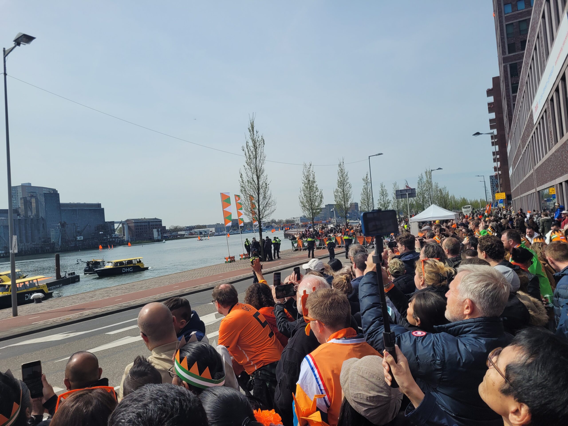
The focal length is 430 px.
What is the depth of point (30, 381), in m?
1.796
